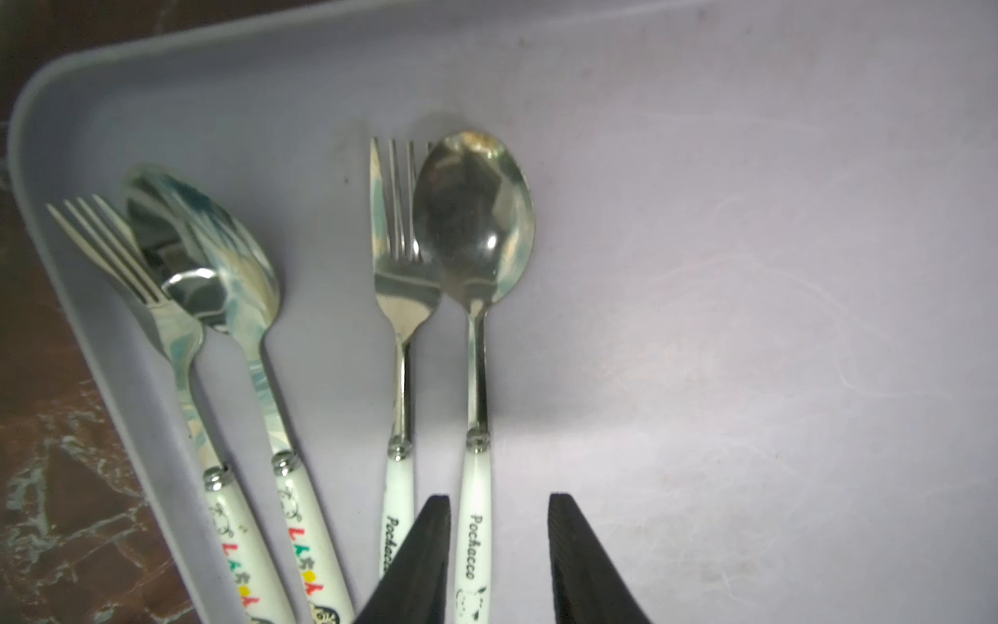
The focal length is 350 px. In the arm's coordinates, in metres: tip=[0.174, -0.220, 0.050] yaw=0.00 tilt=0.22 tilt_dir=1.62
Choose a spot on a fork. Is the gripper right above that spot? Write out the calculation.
Fork: pixel (399, 291)
Spot straight below the gripper: (499, 428)
Gap right in the picture ~ -0.033 m
Gap up in the picture ~ 0.049 m
Picture right, in the arm's axes = (cos(yaw), sin(yaw)) = (cos(0.00), sin(0.00)) = (1.000, 0.000)
Picture up, in the arm's axes = (-sin(yaw), cos(yaw)) = (0.000, 1.000)
Move = gap right * picture right + gap up * picture up = -0.033 * (1.000, 0.000) + 0.049 * (0.000, 1.000) = (-0.033, 0.049) m
Goal = tip + move = (0.174, -0.220) + (-0.033, 0.049) = (0.141, -0.171) m
Distance to move = sqrt((-0.033)**2 + 0.049**2) = 0.059 m
Lined up (within 0.02 m)? 0.059 >= 0.02, so no
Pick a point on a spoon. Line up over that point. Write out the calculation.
Spoon: pixel (475, 216)
Spot straight below the gripper: (499, 428)
Gap right in the picture ~ -0.006 m
Gap up in the picture ~ 0.072 m
Picture right, in the arm's axes = (cos(yaw), sin(yaw)) = (cos(0.00), sin(0.00)) = (1.000, 0.000)
Picture up, in the arm's axes = (-sin(yaw), cos(yaw)) = (0.000, 1.000)
Move = gap right * picture right + gap up * picture up = -0.006 * (1.000, 0.000) + 0.072 * (0.000, 1.000) = (-0.006, 0.072) m
Goal = tip + move = (0.174, -0.220) + (-0.006, 0.072) = (0.168, -0.148) m
Distance to move = sqrt((-0.006)**2 + 0.072**2) = 0.072 m
Already lined up (within 0.02 m)? 0.072 >= 0.02, so no
